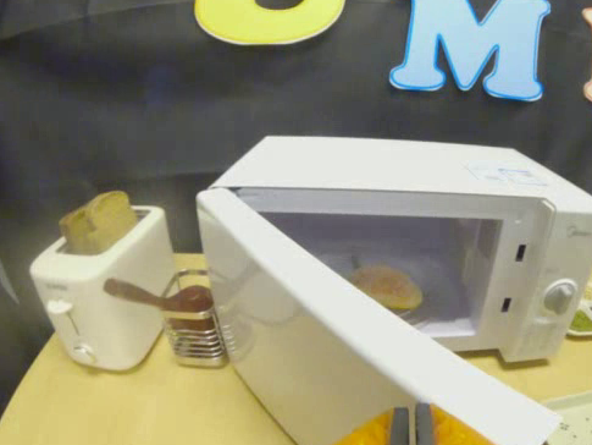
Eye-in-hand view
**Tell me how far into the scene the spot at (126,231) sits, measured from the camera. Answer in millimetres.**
The depth is 532 mm.

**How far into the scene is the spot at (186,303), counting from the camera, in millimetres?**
I'd estimate 468 mm.

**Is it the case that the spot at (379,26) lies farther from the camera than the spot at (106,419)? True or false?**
true

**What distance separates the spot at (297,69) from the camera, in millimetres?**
Approximately 728 mm.

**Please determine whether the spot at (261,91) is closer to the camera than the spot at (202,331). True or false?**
false

